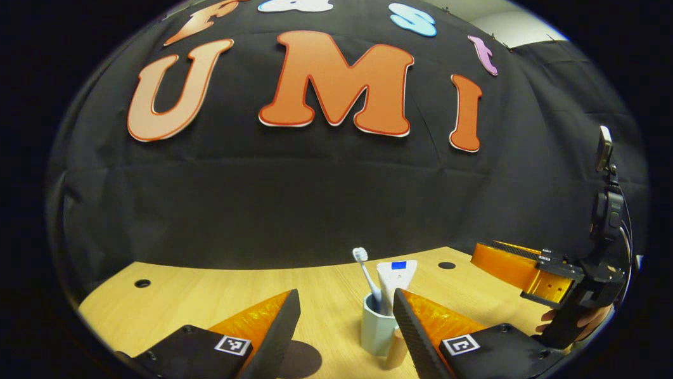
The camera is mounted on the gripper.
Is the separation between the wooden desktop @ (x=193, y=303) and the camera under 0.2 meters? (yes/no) no
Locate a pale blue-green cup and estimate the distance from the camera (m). (x=376, y=334), 0.206 meters
